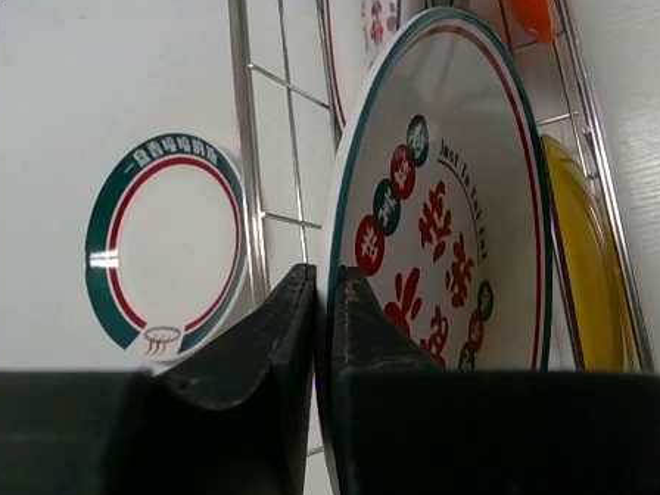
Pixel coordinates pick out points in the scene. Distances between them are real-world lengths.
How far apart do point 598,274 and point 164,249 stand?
1.320ft

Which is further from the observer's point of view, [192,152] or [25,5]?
[25,5]

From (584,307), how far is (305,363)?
13.1cm

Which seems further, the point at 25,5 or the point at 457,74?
the point at 25,5

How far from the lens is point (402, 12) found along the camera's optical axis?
221 mm

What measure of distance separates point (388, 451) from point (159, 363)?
0.514 m

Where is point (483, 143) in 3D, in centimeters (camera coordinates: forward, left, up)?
(22.1, -6.0, 4.0)

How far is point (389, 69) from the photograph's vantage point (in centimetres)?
16.5

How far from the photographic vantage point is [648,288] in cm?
33.3

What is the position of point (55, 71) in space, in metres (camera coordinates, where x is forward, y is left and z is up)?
(0.653, 0.312, 0.200)

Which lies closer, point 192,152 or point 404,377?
point 404,377

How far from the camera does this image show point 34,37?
681 millimetres

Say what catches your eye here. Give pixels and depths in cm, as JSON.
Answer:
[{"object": "green-rimmed plate", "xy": [432, 223], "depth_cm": 20.4}, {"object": "yellow plate", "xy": [594, 276], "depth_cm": 20.7}]

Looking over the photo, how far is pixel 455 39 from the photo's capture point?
0.192 meters

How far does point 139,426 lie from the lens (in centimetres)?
3.8

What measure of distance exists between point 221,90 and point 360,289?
0.437 meters

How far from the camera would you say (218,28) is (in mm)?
529

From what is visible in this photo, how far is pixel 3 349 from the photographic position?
25.28 inches
